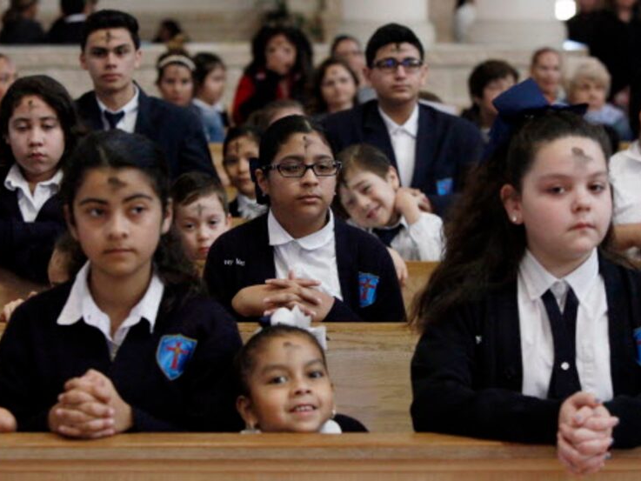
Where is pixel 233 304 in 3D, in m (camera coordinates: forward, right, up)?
(7.40, -0.28, -0.21)

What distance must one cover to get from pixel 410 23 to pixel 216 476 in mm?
16113

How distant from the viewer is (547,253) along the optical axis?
5.80 metres

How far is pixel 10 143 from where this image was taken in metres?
8.95

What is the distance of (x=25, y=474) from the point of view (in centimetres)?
524

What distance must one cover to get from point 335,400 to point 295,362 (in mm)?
1043

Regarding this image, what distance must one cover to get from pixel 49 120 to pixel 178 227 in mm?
721

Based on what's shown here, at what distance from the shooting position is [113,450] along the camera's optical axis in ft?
17.1

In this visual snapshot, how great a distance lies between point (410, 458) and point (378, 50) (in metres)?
6.39

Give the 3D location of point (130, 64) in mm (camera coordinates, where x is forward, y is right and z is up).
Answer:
(11088, -926, 858)

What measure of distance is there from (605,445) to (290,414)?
109 centimetres

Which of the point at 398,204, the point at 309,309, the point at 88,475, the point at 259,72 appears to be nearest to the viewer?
the point at 88,475

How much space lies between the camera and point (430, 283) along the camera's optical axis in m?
5.99

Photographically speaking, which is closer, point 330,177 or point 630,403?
point 630,403

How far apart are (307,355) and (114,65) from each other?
507 centimetres

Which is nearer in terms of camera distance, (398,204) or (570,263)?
(570,263)

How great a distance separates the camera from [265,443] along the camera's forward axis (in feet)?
17.1

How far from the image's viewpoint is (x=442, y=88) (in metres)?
21.6

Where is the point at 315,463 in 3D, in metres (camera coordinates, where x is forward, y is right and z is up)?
(5.22, -0.01, -0.51)

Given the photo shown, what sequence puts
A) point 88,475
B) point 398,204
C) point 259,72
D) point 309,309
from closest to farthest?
point 88,475 < point 309,309 < point 398,204 < point 259,72

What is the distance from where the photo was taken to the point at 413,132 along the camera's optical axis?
11159 millimetres

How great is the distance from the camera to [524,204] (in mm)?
5758
